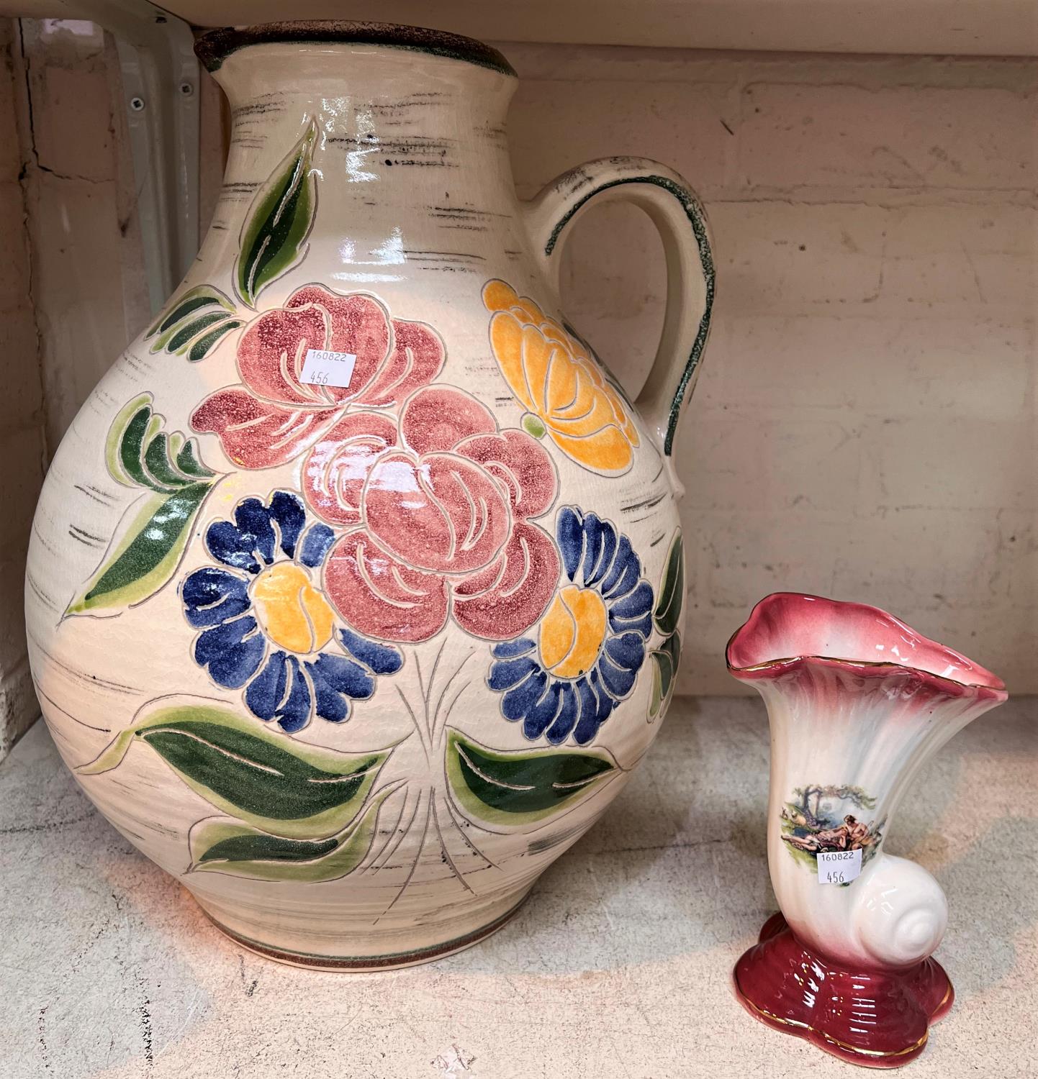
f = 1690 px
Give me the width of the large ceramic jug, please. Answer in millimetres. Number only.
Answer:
255
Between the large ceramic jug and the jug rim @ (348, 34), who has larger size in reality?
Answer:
large ceramic jug
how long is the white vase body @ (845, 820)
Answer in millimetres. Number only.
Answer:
191
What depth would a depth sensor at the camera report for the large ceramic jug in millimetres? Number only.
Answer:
652
